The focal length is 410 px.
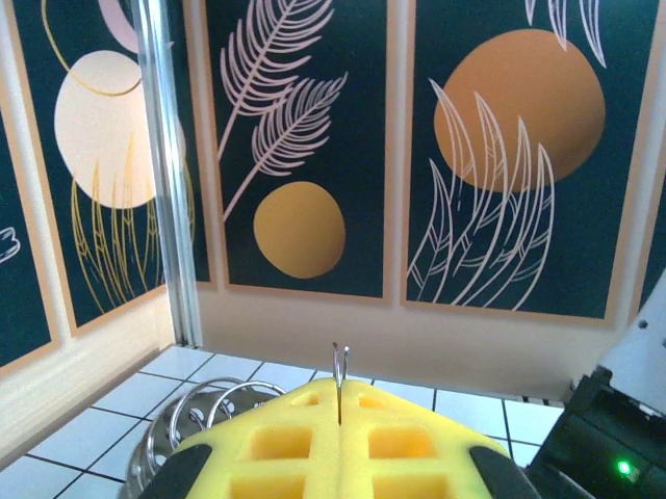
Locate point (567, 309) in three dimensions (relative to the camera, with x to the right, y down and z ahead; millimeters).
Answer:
(377, 92, 652)

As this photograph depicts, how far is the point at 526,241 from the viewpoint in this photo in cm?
64.4

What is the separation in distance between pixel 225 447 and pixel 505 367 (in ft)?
2.41

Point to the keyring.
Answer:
[340, 362]

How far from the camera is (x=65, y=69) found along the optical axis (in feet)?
1.90

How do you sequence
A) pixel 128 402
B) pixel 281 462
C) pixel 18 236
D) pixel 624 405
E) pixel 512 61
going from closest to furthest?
pixel 281 462, pixel 624 405, pixel 18 236, pixel 512 61, pixel 128 402

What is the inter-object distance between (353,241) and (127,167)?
40.9cm

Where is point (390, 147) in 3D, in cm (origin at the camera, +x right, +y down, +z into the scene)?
(9.7, -16.9, 66.6)

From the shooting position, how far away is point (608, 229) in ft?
1.99

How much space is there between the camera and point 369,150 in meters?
0.68

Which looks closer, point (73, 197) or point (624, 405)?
point (624, 405)

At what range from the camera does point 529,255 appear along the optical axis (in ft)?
2.13

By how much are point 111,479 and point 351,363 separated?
1.414ft

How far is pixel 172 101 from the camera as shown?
2.438ft

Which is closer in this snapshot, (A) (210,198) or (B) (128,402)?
(B) (128,402)

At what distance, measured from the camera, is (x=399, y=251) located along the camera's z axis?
27.89 inches

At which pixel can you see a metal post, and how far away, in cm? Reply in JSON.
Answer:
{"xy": [168, 165], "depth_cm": 76.0}

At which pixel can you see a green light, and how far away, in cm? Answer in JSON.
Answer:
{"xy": [624, 468], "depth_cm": 22.7}

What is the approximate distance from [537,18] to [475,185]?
241mm

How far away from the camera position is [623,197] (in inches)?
23.22
